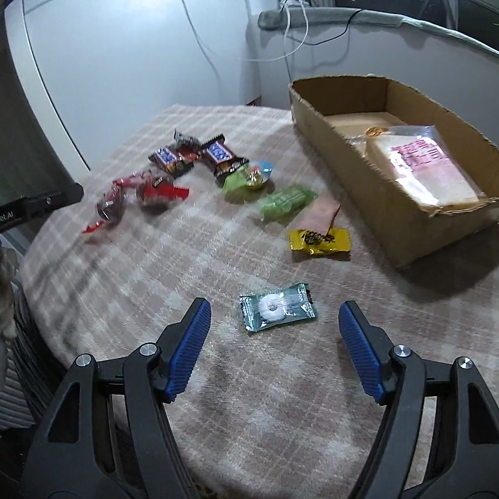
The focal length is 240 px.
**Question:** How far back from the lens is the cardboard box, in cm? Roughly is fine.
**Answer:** 13 centimetres

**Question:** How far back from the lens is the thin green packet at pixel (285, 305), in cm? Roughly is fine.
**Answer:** 15 centimetres

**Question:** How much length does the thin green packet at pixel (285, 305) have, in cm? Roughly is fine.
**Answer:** 4 centimetres

